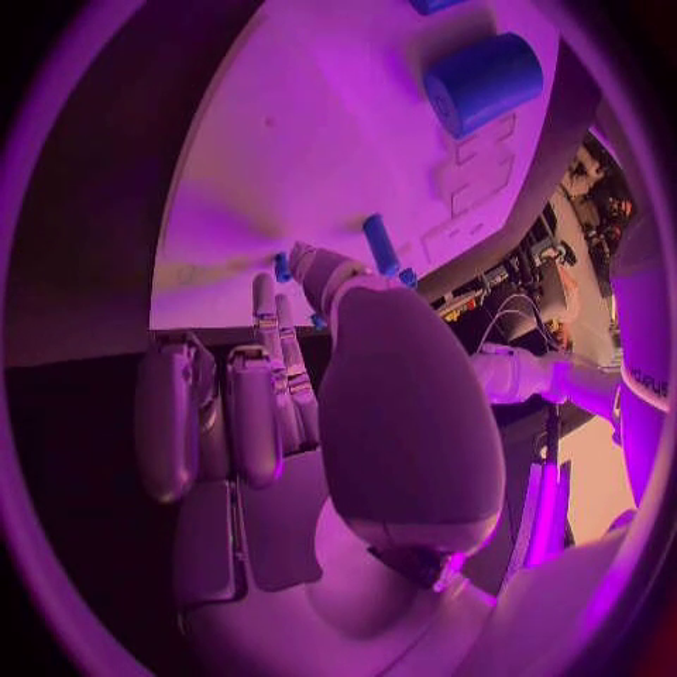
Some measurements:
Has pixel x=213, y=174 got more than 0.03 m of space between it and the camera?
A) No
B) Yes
B)
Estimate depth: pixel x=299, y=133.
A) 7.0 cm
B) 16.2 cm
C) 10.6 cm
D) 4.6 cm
A)
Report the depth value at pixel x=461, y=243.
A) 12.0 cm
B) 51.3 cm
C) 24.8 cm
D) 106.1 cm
C)
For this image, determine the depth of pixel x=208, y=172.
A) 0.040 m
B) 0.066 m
B)
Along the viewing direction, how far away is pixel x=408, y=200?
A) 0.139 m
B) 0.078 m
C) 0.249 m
A)
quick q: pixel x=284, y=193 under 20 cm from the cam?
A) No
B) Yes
B)
